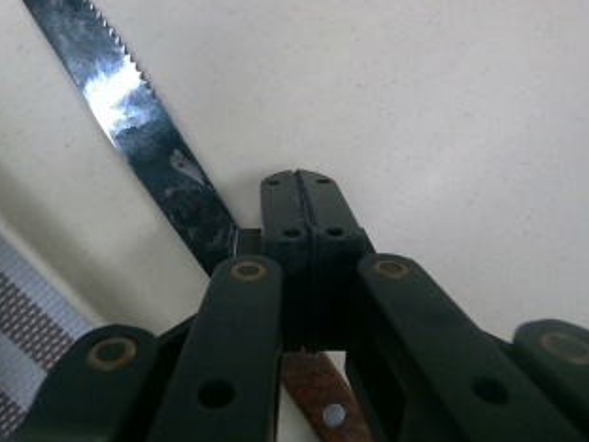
Given the serrated blade at (121, 101) and the spot at pixel (469, 259), return the one closer to the camera. Use a full sentence.
Answer: Out of the serrated blade at (121, 101) and the spot at pixel (469, 259), closest to the camera is the serrated blade at (121, 101).
When you look at this picture and think about how far things are from the camera, which would you say is nearer, the spot at pixel (559, 276) or the spot at pixel (165, 50)? Use a full sentence.
Answer: The nearer to the camera, of the spot at pixel (559, 276) and the spot at pixel (165, 50), is the spot at pixel (165, 50).
How far off is the spot at pixel (82, 280) from whoever took this picture, in inches? No need to be exact. Use a full sentence.
Answer: Along the camera's viewing axis, the spot at pixel (82, 280) is 4 inches out.
